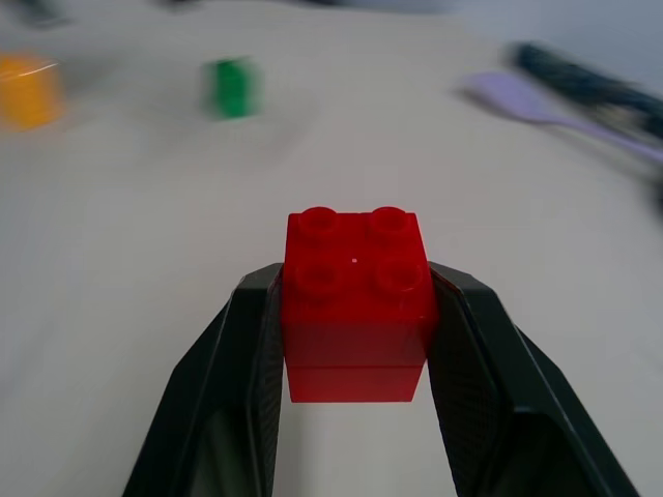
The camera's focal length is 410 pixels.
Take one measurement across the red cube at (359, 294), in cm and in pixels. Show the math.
Physical size ≈ 4.7 cm
Endpoints: (359, 212), (359, 402)
Apparent size = 402 - 212 = 190 px
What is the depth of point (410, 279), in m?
0.081
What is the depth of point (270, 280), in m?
0.079
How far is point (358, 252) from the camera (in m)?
0.089
